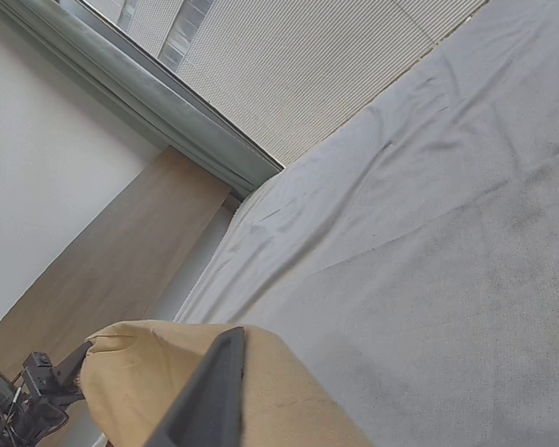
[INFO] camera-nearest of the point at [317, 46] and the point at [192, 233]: The point at [317, 46]
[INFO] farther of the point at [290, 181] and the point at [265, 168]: The point at [265, 168]
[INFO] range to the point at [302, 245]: 66.7 centimeters
